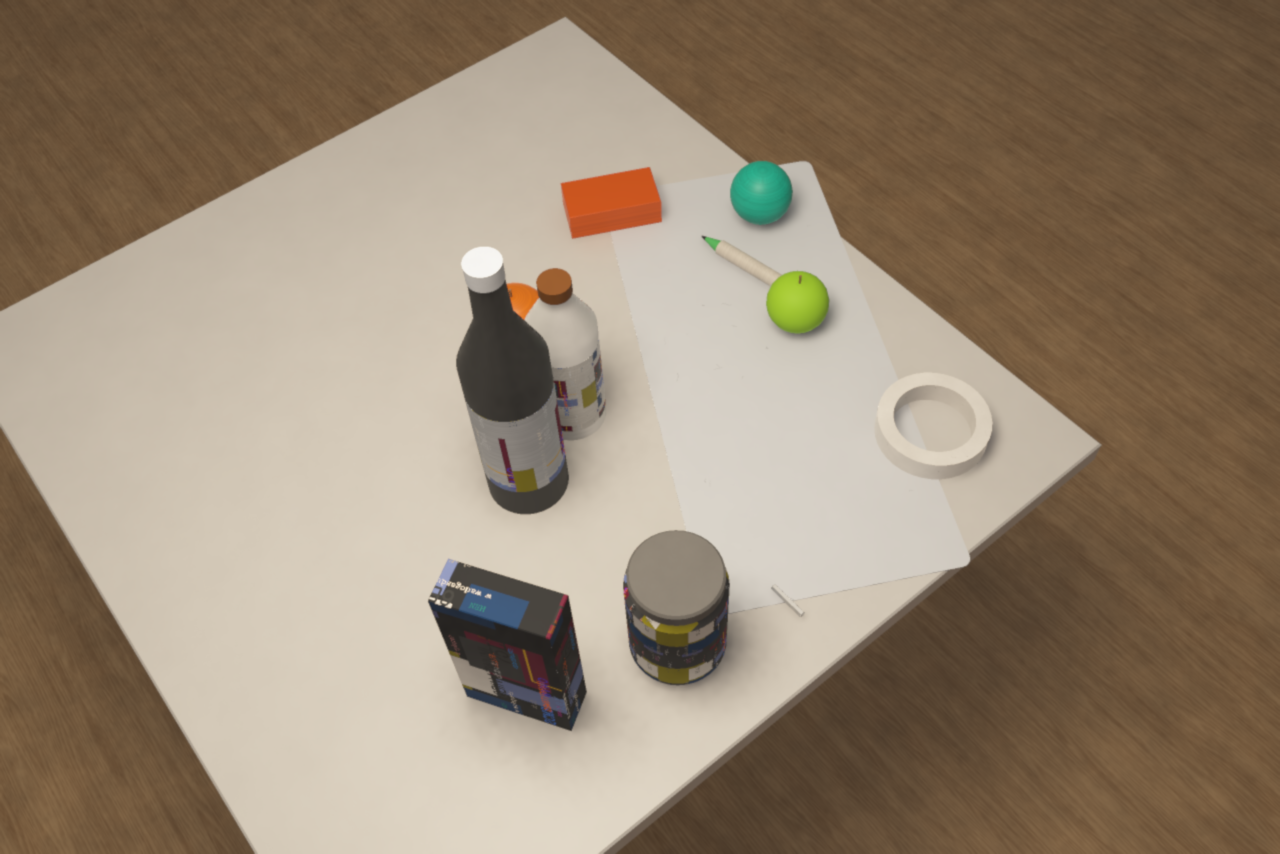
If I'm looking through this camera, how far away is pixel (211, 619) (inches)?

about 41.3 inches

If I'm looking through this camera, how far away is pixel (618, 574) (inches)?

about 41.7 inches

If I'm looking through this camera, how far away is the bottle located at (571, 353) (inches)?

about 40.7 inches

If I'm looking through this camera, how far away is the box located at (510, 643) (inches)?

about 34.0 inches

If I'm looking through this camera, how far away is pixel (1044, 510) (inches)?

about 69.6 inches

